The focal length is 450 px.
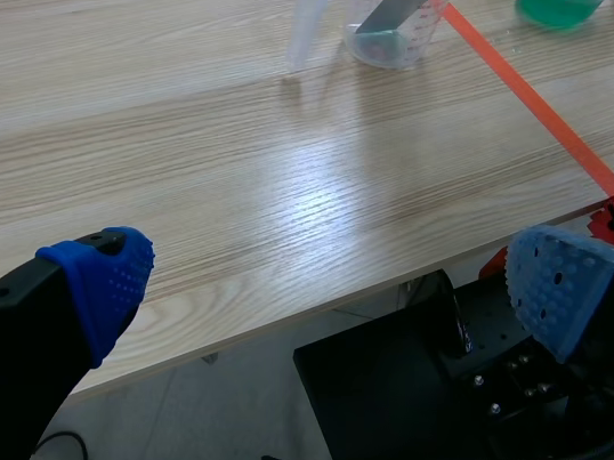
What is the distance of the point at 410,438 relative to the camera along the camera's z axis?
452 mm

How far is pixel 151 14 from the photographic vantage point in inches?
15.97

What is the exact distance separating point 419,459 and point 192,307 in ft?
1.023

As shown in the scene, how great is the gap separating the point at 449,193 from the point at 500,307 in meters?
0.255

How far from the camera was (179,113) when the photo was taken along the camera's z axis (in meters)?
0.343

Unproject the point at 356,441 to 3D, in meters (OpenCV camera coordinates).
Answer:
(0.050, 0.214, 0.454)

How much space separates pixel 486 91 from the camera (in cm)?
38.7

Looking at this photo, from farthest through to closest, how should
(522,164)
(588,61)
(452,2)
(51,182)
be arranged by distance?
1. (452,2)
2. (588,61)
3. (522,164)
4. (51,182)

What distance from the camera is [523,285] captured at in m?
0.106

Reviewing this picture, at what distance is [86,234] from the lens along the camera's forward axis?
28.1 cm

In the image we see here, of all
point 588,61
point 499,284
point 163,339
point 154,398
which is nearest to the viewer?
point 163,339

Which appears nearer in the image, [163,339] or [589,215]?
[163,339]

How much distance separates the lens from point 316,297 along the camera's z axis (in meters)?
0.273

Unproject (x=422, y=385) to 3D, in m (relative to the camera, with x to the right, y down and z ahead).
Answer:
(0.122, 0.164, 0.475)

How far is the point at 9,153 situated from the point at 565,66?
46.9 cm

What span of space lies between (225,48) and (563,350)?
36.9 cm

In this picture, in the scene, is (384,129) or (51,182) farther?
(384,129)

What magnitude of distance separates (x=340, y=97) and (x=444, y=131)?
0.087 metres

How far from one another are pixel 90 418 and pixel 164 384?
0.483 ft

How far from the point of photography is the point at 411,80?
1.266 ft

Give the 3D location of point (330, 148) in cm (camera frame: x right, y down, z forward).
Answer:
(1.7, -6.1, 33.7)

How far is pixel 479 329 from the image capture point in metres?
0.503
